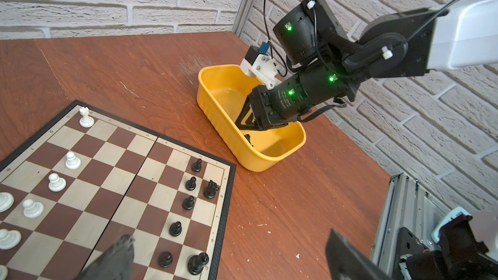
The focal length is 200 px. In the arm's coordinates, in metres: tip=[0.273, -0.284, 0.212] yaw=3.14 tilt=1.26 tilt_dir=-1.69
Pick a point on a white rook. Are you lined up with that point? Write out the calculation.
White rook: at (86, 117)
Going straight down, the gripper lands: below the image
Offset right in the image ≈ -0.173 m
Offset up in the image ≈ 0.198 m
Image right, in the arm's axes = (cos(yaw), sin(yaw)) = (cos(3.14), sin(3.14)) = (-1.000, 0.002)
Image up, in the arm's axes = (-sin(yaw), cos(yaw)) = (-0.002, -1.000)
Move = offset right × image right + offset up × image up = -0.173 × (-1.000, 0.002) + 0.198 × (-0.002, -1.000) = (0.173, -0.198) m
Goal = tip + move = (0.273, -0.284) + (0.173, -0.198) = (0.446, -0.482) m
Length of the move = √(0.173² + (-0.198)²) = 0.263 m
Lined up (within 0.02 m)? 0.263 ≥ 0.02, so no
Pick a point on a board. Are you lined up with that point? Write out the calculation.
Board: at (101, 178)
Going straight down, the gripper lands: below the image
Offset right in the image ≈ -0.121 m
Offset up in the image ≈ 0.117 m
Image right, in the arm's axes = (cos(yaw), sin(yaw)) = (cos(3.14), sin(3.14)) = (-1.000, 0.002)
Image up, in the arm's axes = (-sin(yaw), cos(yaw)) = (-0.002, -1.000)
Move = offset right × image right + offset up × image up = -0.121 × (-1.000, 0.002) + 0.117 × (-0.002, -1.000) = (0.121, -0.117) m
Goal = tip + move = (0.273, -0.284) + (0.121, -0.117) = (0.394, -0.401) m
Length of the move = √(0.121² + (-0.117)²) = 0.168 m
Lined up (within 0.02 m)? 0.168 ≥ 0.02, so no
